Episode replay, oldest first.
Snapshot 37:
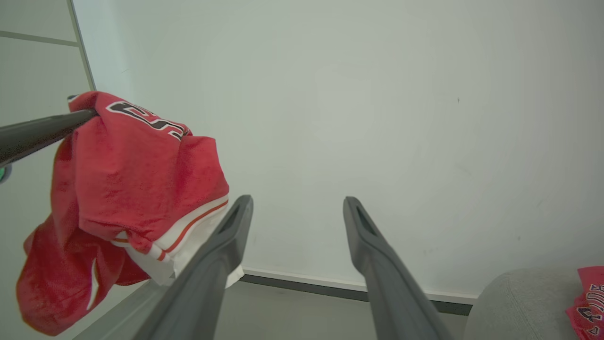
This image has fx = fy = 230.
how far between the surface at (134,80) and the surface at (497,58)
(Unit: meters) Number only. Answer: 1.064
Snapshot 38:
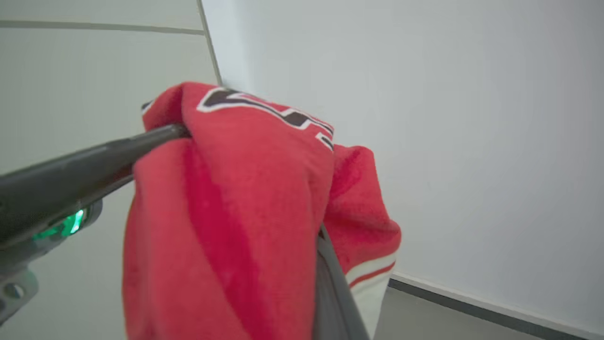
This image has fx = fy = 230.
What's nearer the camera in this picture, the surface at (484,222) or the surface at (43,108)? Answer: surface at (43,108)
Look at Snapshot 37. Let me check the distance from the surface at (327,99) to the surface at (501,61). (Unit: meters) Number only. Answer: 0.370
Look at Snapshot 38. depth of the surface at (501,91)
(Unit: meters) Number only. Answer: 0.421
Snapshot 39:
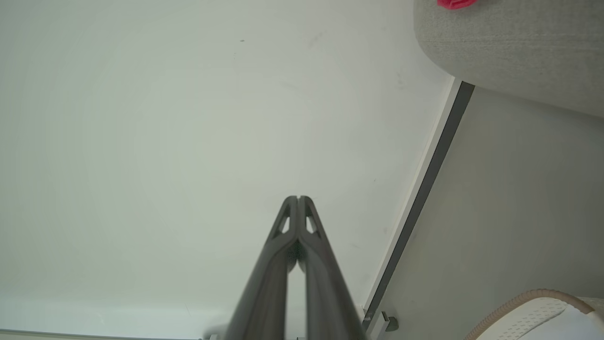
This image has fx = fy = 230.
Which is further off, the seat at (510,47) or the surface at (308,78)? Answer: surface at (308,78)
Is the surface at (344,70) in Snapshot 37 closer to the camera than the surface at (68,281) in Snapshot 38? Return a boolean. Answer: False
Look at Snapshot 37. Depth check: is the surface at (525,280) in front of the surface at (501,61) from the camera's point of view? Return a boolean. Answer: True
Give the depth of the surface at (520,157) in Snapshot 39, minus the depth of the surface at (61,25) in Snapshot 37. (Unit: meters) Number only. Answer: -0.098
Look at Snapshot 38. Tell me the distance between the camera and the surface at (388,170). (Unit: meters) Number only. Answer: 0.638
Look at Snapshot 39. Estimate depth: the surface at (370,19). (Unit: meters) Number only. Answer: 0.499
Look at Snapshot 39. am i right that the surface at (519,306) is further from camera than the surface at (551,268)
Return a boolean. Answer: False
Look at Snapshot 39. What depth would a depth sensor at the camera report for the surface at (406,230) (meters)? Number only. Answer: 0.796
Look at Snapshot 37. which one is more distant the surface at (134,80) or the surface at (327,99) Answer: surface at (134,80)
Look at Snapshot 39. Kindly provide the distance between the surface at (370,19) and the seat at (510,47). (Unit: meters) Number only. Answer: 0.409
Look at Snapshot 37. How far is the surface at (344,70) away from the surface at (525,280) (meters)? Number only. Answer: 0.536
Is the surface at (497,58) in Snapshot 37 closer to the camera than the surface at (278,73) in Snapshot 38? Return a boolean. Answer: True
